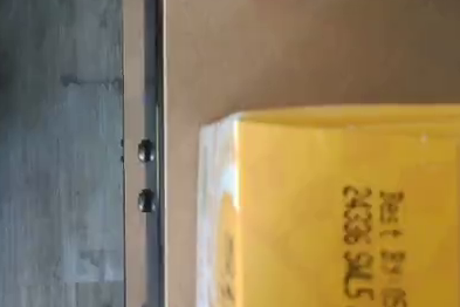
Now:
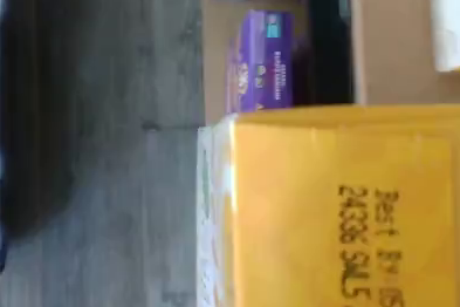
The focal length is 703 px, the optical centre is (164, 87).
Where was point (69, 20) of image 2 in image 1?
out of view
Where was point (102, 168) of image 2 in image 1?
[18, 123]
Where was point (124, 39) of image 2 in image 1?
out of view
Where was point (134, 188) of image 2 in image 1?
[52, 144]
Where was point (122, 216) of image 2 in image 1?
[39, 172]
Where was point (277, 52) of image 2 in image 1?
hidden
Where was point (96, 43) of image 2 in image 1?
out of view
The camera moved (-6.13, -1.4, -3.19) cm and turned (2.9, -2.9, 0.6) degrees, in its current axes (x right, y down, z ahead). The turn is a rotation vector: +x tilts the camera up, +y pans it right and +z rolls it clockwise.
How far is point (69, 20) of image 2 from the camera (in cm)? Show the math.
Match in image 1: out of view, so can't triangulate
Estimated depth ≈ 102.6 cm
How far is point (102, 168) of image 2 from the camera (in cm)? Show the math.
Match in image 1: (18, 123)
Lens distortion: small
Without the rotation = (18, 123) rotated by (-2.9, 2.9, -0.6) degrees = (55, 160)
Parallax in x = 55 - 102 = -47 px
Pixels from centre = 55 - 164 = -109 px
Depth = (focal length · move right - pixels from centre · move ahead) / parallax = (703 · (-6.13) - (-109) · (-3.19)) / (-47) = (-4309.39 - 347.71) / (-47) = -4657.1 / (-47) = 99.1 cm
